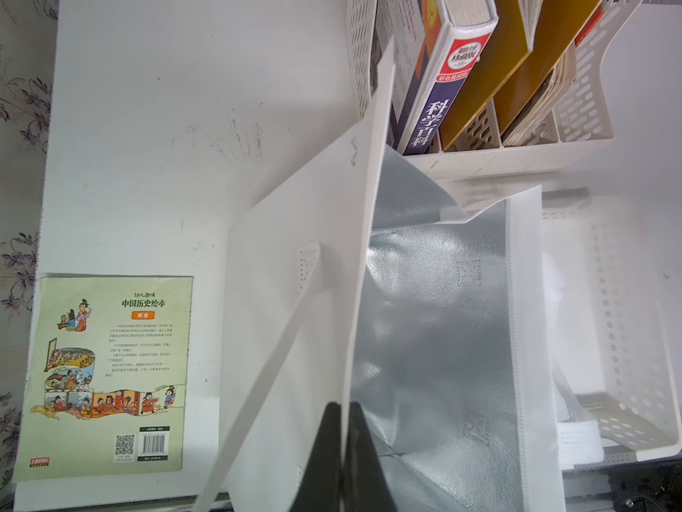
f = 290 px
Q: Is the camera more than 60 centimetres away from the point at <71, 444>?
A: nope
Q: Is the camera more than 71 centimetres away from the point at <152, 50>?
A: nope
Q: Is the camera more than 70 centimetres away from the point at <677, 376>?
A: nope
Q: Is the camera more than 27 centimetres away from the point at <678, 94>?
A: yep
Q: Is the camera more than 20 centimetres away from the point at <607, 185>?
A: yep
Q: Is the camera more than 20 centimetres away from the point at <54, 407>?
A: yep
